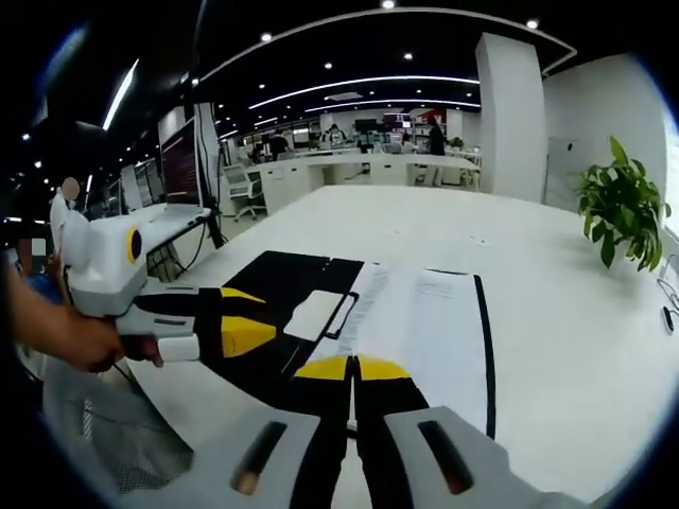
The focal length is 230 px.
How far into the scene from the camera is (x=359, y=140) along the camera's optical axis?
17.094ft

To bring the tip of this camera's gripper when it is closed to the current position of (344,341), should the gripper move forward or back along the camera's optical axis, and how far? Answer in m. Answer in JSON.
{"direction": "forward", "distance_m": 0.146}

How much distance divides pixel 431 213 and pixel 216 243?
722 millimetres

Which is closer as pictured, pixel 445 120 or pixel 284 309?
pixel 284 309

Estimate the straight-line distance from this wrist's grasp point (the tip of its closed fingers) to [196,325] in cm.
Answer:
11.5

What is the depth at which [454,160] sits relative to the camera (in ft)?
8.179

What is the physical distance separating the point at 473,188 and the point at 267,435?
4.905 m

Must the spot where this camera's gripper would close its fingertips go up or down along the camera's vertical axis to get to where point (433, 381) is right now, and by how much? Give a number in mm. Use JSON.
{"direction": "down", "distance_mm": 70}

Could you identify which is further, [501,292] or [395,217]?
[395,217]

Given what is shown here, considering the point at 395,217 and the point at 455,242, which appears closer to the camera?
the point at 455,242

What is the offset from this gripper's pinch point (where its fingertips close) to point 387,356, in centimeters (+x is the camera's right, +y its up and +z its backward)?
(4.2, -5.3, -11.8)

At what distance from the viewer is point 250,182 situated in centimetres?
287.8

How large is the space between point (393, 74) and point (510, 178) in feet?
11.772

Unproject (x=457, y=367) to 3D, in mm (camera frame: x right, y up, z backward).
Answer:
(126, -124, -215)

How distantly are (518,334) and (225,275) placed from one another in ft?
1.875

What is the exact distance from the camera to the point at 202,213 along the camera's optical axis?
449 millimetres

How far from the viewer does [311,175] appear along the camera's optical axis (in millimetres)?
2604

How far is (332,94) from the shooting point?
5.015m

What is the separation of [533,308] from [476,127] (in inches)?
288.49

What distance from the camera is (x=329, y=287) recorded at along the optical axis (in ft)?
1.277

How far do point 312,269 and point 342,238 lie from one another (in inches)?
5.97

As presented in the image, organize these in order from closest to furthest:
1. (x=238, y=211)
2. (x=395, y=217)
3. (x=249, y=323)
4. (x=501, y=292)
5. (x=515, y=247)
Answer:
(x=249, y=323)
(x=501, y=292)
(x=515, y=247)
(x=395, y=217)
(x=238, y=211)

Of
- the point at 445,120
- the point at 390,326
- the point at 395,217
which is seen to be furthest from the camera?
the point at 445,120

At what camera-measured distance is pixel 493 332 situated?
0.257 metres

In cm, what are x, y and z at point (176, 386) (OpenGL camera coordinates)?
(-24.1, -17.8, -20.6)

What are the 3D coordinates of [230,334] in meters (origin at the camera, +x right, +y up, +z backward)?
(-0.087, -0.055, -0.142)

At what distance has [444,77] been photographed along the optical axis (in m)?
3.319
